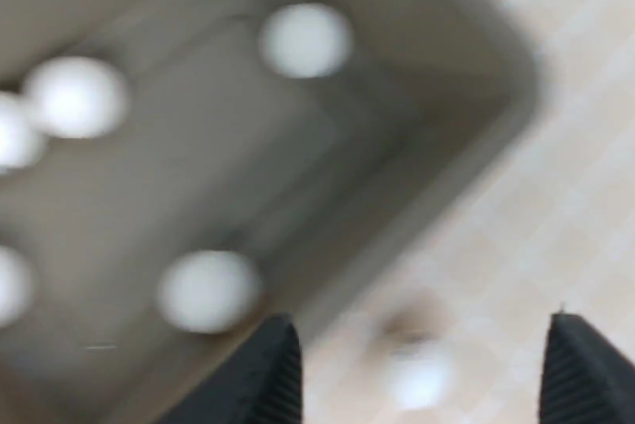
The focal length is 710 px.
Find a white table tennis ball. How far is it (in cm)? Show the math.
Location: (306, 38)
Endpoints: (306, 4), (306, 77)
Size in the image = 77 - 4 = 73 px
Actual size: about 3.9 cm
Depth = focal length * actual size / size in the image = 710 * 3.9 / 73 = 37.9 cm
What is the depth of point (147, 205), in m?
0.368
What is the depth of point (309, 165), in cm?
39.7
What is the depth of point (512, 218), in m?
0.422
